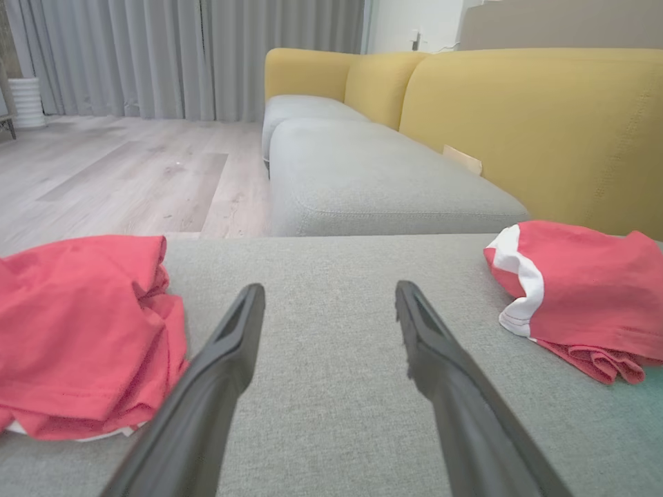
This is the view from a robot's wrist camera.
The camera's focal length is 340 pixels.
Prompt: Is point x=360, y=94 or is point x=624, y=145 the farther one from the camera? Tell me briefly.
Response: Point x=360, y=94 is the farther one.

Prompt: I need to know which is nearer the camera, point x=244, y=218 or point x=528, y=67. Tell me briefly.
Response: Point x=528, y=67 is in front.

Prompt: how far away is point x=201, y=447 from the camera in this shot
In cm, please. Tell me briefly.
Response: Estimated at 6 centimetres.

Prompt: Depth reading at point x=438, y=141? In cm, please. Tell me briefly.
Response: Point x=438, y=141 sits about 128 centimetres away.

